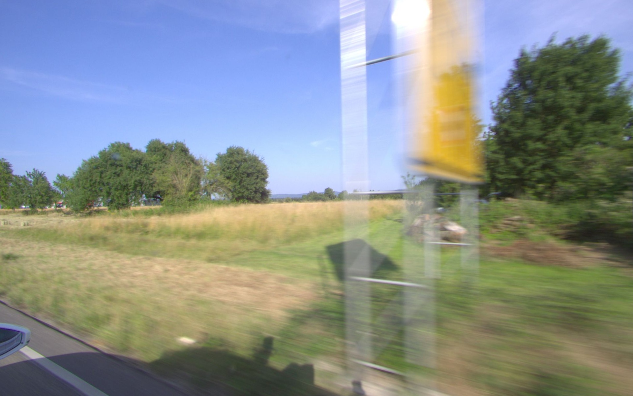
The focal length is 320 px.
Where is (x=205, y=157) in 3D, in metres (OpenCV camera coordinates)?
(-14.15, -5.71, 41.06)

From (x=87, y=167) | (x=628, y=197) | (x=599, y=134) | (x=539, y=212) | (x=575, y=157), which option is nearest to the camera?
(x=628, y=197)

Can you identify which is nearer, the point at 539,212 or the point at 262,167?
the point at 539,212

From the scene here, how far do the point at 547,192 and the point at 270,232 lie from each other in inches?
545

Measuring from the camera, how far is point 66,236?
15694 mm

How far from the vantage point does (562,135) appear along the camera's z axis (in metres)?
14.5

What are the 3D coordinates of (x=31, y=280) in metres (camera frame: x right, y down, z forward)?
(-5.86, 1.51, 6.64)

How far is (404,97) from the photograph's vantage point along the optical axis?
2.44m

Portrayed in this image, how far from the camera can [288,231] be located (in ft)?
42.0

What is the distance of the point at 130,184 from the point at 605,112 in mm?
45214

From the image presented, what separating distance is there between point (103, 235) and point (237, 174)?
32773mm

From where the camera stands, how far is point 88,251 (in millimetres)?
11697

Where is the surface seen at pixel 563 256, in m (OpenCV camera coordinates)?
(6.05, 1.24, 7.93)

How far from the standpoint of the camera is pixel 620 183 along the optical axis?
13038 mm

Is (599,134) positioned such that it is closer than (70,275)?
No

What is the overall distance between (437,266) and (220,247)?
21.5 ft

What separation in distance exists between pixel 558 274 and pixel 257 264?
7225mm

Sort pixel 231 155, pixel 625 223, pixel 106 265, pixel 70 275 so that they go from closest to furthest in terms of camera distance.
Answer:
1. pixel 70 275
2. pixel 106 265
3. pixel 625 223
4. pixel 231 155

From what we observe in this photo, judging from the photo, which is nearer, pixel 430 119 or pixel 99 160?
pixel 430 119

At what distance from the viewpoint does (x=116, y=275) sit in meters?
7.21

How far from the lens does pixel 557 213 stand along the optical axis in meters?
13.2

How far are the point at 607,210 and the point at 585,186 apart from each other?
3497 mm

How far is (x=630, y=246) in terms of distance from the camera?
364 inches
